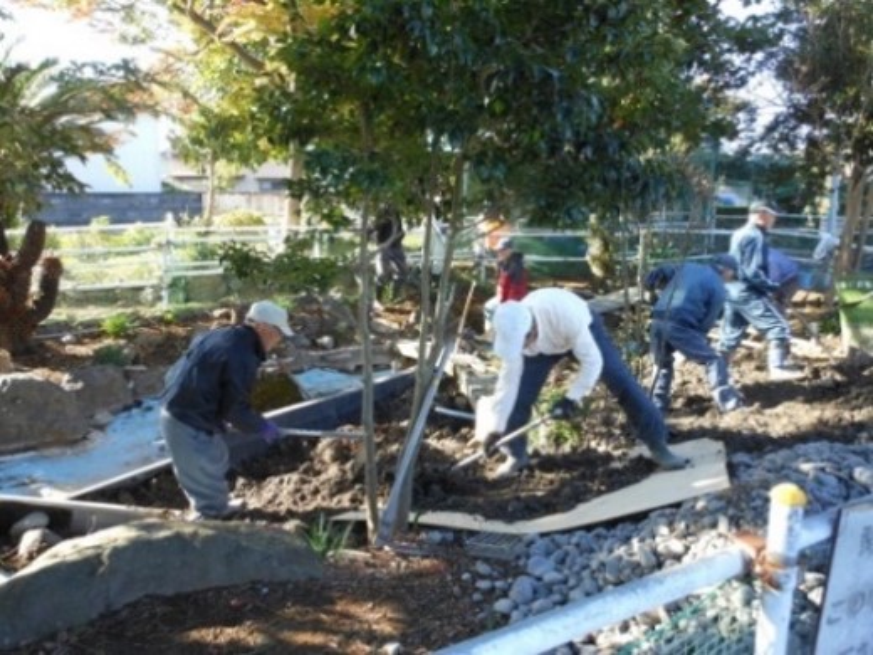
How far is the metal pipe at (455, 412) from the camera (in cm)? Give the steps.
Edge pixels: (433, 409), (474, 418)
True span ≈ 33.6 cm
Apparent span = sqrt((474 - 433)^2 + (418 - 409)^2) = 42 px
Focal length ≈ 990 px
Depth = focal length * true span / apparent span = 990 * 33.6 / 42 = 792.0 cm
